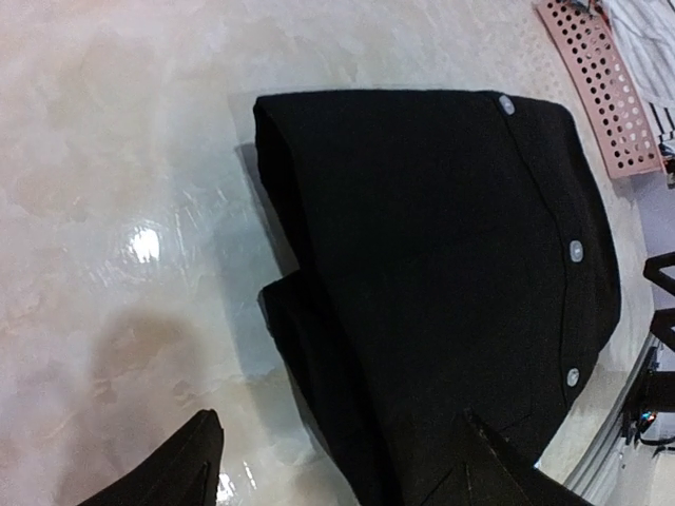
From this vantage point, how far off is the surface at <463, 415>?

0.088 metres

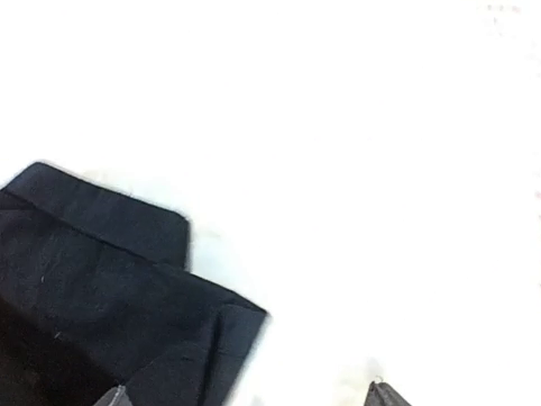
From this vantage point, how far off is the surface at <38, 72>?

0.309 metres

